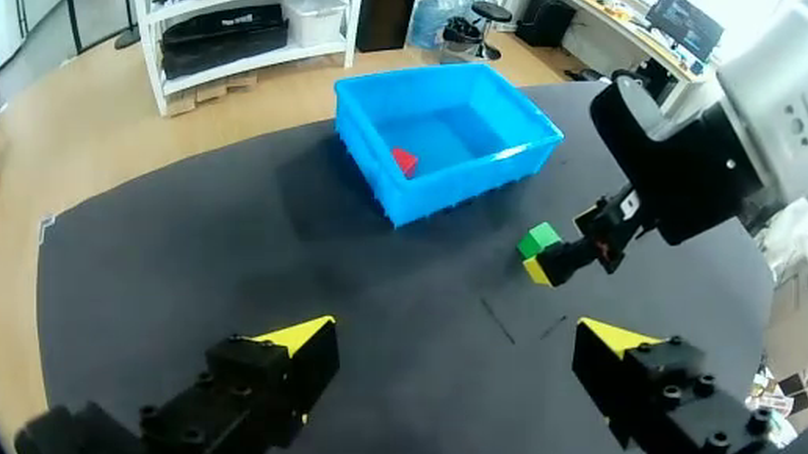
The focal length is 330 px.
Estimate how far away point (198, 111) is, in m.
1.22
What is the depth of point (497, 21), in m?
2.04
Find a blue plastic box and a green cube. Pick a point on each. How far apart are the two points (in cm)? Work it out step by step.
Blue plastic box: at (476, 133), depth ≈ 44.6 cm
Green cube: at (542, 235), depth ≈ 33.0 cm
Gap across the image ≈ 14.2 cm
Depth gap = 44.6 − 33.0 = 11.6 cm
Distance = √(gap across the image² + depth gap²) = √(14.2² + 11.6²) = 18.3 cm
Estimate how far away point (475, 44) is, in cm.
193.7
